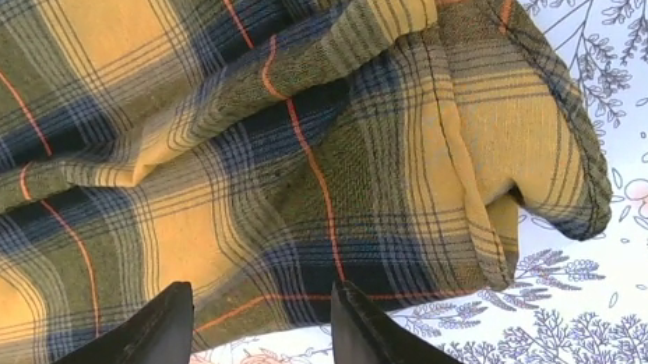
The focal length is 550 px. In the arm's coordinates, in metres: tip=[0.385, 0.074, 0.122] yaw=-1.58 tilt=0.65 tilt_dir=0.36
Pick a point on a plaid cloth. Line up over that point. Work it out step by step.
Plaid cloth: at (102, 92)
Where the gripper would land: (311, 224)
Gap right in the image ≈ -0.102 m
Gap up in the image ≈ 0.049 m
Image right, in the arm's axes = (cos(yaw), sin(yaw)) = (cos(-1.58), sin(-1.58)) = (-0.009, -1.000)
Image up, in the arm's axes = (-sin(yaw), cos(yaw)) = (1.000, -0.009)
Move = gap right × image right + gap up × image up = -0.102 × (-0.009, -1.000) + 0.049 × (1.000, -0.009) = (0.050, 0.102) m
Goal = tip + move = (0.385, 0.074) + (0.050, 0.102) = (0.435, 0.176) m
Distance to move = √(0.050² + 0.102²) = 0.114 m
Lined up before the move (within 0.02 m)? 0.114 ≥ 0.02, so no
